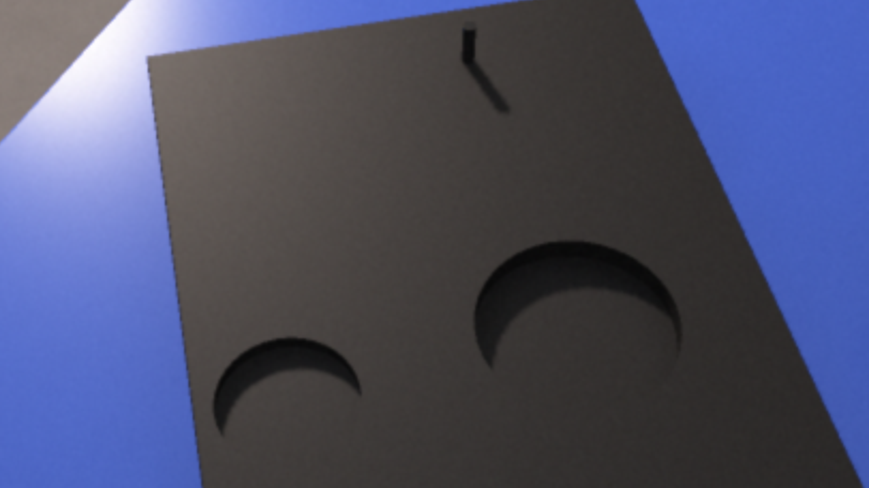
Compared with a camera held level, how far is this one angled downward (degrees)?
About 53°

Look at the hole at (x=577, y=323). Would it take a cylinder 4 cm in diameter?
Yes

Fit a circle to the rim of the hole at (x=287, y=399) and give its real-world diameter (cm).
About 4 cm

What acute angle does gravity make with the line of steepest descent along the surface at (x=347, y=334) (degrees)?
About 90°

